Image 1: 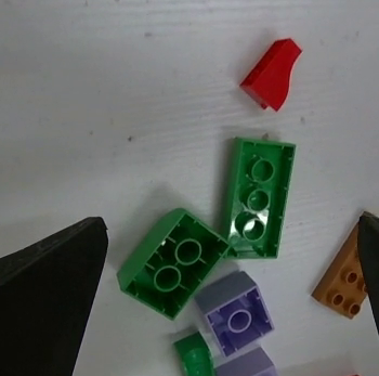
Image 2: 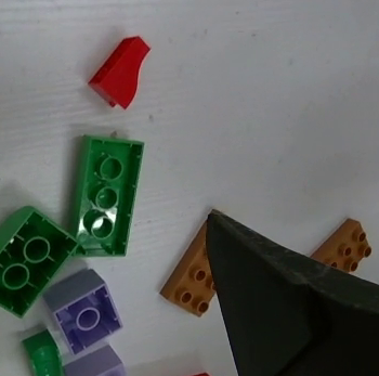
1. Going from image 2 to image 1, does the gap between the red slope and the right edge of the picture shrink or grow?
shrink
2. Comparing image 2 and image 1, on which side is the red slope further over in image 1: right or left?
right
